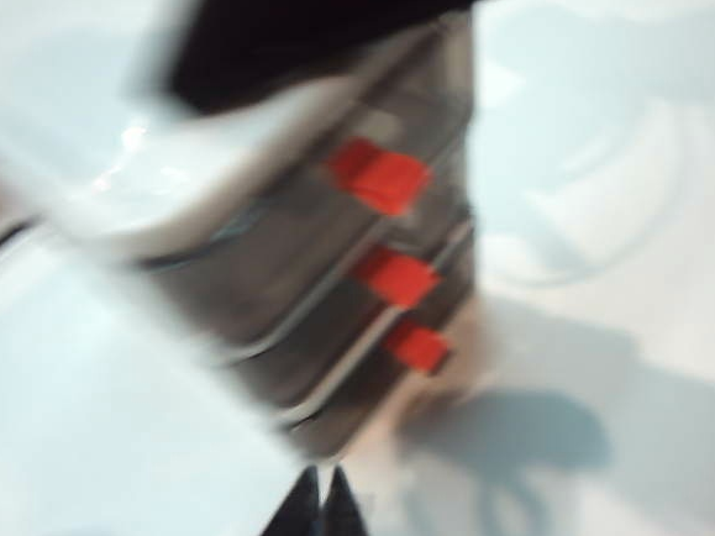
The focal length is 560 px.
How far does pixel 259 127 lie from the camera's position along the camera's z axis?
0.134 meters

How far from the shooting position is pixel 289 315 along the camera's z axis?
16.6cm

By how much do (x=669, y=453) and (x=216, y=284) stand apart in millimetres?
191

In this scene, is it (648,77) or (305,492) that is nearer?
(305,492)

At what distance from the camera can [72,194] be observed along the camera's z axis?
13.4 cm

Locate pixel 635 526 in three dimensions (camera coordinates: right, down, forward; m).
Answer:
(0.104, 0.097, 0.208)

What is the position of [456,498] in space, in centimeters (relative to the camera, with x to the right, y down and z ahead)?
(4.0, 9.3, 22.7)

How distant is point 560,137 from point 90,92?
26.5cm

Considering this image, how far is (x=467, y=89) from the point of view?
0.596ft

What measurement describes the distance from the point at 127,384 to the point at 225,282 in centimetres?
17.8

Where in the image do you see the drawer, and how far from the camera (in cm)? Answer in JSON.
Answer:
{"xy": [282, 252], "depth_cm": 15.1}

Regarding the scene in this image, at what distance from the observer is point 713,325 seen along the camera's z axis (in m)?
0.247

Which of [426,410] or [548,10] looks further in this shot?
[548,10]

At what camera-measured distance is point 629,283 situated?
0.877 ft

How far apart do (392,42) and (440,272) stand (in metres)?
0.110

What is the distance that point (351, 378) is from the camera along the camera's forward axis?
21.9 centimetres

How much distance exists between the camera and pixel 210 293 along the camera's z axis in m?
0.144

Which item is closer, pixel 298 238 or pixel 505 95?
pixel 298 238
